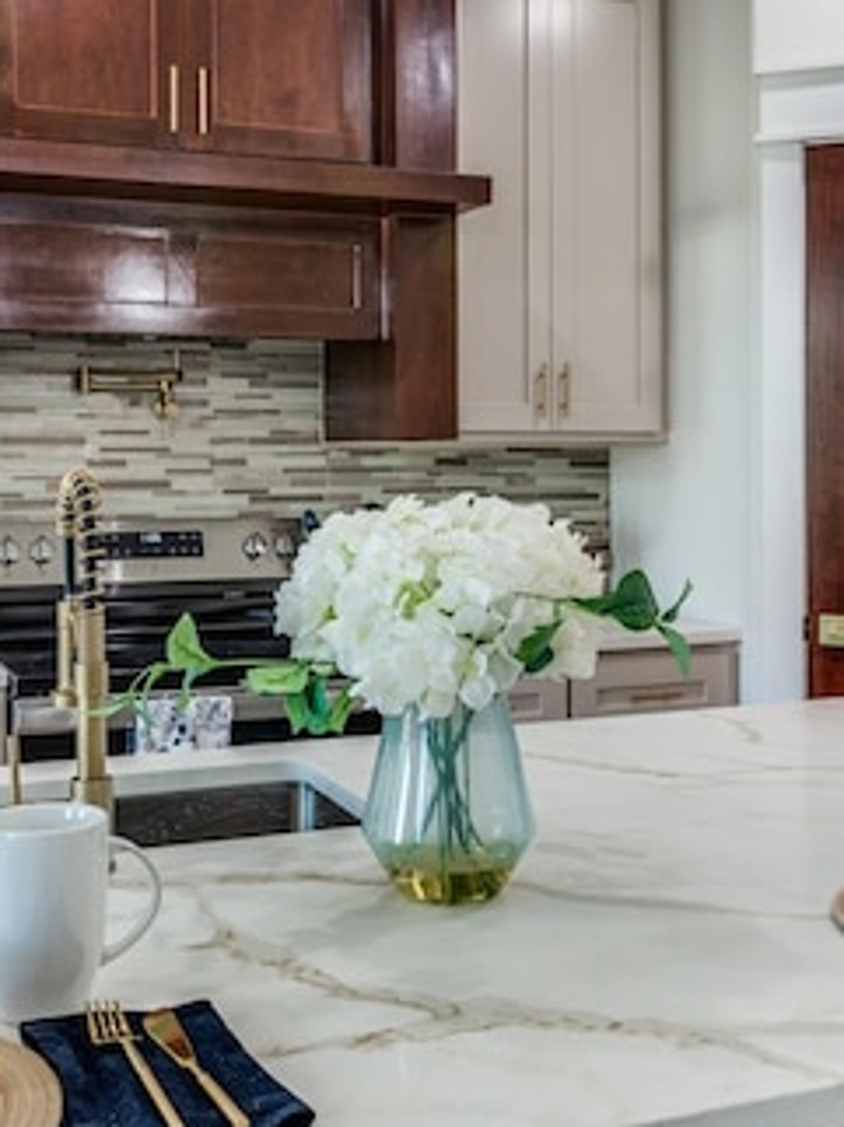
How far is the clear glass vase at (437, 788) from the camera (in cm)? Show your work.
Edge pixels: (452, 714), (452, 904)
Actual size ≈ 16.1 cm
Size in the image = 904 - 714 = 190 px
Focal length ≈ 1490 px
Distance = focal length * actual size / size in the image = 1490 * 16.1 / 190 = 126.3 cm
